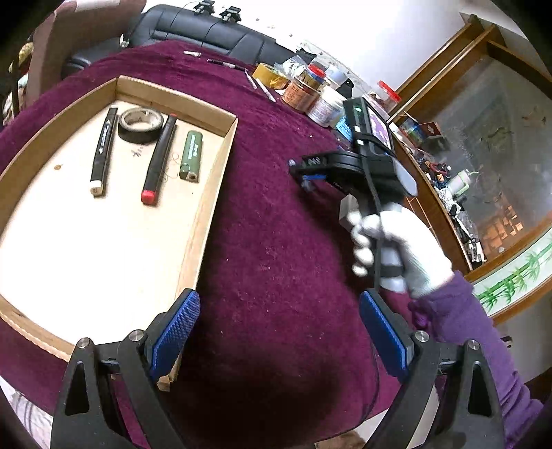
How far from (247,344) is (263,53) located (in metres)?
1.57

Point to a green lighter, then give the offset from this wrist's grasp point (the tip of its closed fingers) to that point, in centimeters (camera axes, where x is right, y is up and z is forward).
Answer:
(190,155), offset (-9.3, 11.9, 7.5)

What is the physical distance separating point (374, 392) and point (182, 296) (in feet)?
0.84

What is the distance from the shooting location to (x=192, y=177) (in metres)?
0.20

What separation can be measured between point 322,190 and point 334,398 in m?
0.30

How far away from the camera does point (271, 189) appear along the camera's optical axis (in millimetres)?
273

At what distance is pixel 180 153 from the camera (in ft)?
0.70

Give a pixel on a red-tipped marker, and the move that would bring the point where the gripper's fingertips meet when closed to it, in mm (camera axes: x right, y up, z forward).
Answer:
(159,159), offset (-117, 109, 48)

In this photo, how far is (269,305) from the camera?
186mm

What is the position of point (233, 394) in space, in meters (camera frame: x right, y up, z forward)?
(-0.033, -0.123, 0.125)

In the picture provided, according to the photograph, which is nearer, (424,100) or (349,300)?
(349,300)

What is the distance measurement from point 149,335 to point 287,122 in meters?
0.47

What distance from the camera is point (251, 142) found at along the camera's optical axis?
0.31 m

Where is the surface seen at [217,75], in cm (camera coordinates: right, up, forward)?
(-14.3, 38.1, 39.0)

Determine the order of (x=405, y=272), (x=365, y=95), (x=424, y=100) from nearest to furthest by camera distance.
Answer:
(x=405, y=272), (x=365, y=95), (x=424, y=100)

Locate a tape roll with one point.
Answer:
(140,124)

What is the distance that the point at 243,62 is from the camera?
55.6cm

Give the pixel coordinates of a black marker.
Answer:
(102, 152)

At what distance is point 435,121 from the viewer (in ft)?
3.61

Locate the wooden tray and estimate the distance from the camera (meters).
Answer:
[216, 187], 0.178 meters

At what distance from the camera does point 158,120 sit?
0.20 m

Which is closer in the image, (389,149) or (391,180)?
(391,180)
